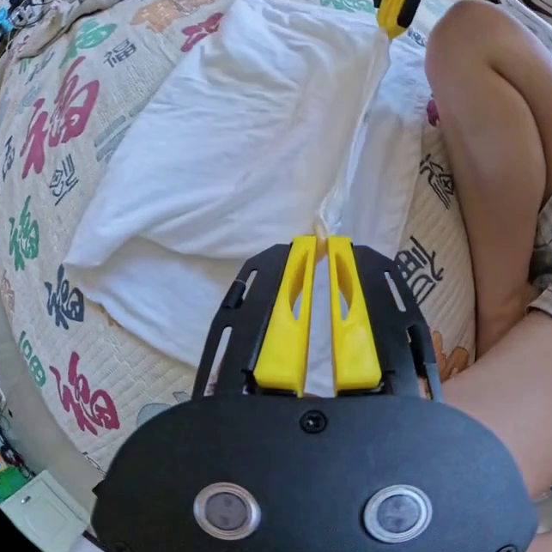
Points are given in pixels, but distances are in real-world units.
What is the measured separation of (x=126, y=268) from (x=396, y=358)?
0.299 m

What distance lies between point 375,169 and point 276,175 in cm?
12.5

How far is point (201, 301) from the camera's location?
26.7 cm

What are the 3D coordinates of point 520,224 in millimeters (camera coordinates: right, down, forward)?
(314, -52, 199)

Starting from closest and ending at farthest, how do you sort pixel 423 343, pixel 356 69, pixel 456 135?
pixel 423 343 < pixel 456 135 < pixel 356 69

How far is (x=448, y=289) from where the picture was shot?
26.7 centimetres

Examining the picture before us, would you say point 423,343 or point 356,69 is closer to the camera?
point 423,343

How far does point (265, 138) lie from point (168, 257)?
182 mm

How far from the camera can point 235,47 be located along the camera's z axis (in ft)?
0.867

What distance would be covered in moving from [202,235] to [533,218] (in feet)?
1.389

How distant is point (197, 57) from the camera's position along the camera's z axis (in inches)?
10.52

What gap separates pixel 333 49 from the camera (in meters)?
0.255

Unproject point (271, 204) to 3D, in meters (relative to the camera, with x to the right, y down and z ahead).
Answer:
(-0.006, -0.079, 0.263)

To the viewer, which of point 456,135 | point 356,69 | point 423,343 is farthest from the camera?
point 356,69

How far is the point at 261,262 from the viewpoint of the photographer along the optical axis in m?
0.104

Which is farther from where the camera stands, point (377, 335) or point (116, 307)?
point (116, 307)

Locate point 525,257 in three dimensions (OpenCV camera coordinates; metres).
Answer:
(0.344, -0.008, 0.215)

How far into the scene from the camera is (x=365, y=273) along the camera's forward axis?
0.093 meters

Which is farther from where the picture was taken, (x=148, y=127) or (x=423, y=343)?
(x=148, y=127)

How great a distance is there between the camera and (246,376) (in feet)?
0.227

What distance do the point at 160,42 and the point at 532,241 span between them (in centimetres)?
69.3

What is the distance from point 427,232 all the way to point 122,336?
413mm

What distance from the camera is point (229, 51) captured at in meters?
0.265
